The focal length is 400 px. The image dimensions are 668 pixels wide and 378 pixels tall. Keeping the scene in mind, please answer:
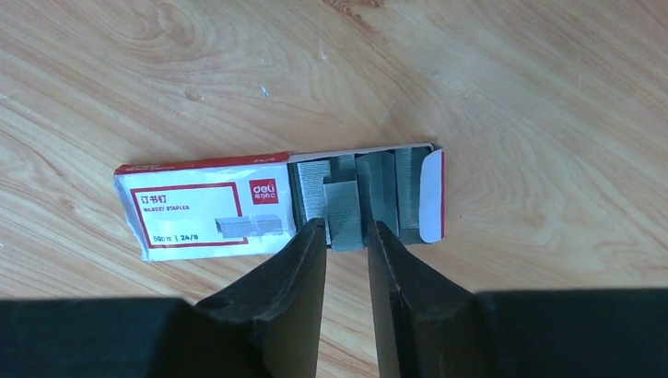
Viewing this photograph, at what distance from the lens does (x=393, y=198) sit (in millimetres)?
155

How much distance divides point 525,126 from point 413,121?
42 millimetres

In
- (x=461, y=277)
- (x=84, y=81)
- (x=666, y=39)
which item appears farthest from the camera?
(x=461, y=277)

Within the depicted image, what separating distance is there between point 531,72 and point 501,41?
16 millimetres

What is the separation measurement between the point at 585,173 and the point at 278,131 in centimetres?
12.2

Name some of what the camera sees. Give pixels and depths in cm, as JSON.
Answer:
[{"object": "desk", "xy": [563, 74], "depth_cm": 13.7}, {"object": "staple box", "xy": [205, 213], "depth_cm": 15.9}, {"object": "short staple strip", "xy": [341, 205], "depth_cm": 15.5}]

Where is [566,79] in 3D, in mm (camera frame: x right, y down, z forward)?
(84, -39, 138)

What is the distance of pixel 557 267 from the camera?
168 mm

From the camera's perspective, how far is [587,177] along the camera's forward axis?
151mm

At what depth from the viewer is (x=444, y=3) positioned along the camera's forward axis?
0.131m

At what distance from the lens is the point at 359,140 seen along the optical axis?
0.152 meters

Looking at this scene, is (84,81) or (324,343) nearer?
(84,81)

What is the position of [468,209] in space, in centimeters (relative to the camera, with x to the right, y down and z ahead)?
(5.5, 0.8, 16.0)

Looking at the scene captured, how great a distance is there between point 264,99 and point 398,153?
0.054 meters

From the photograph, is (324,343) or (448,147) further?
(324,343)

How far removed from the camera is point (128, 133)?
158 millimetres

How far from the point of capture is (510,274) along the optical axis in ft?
0.560

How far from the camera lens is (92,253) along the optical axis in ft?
0.594
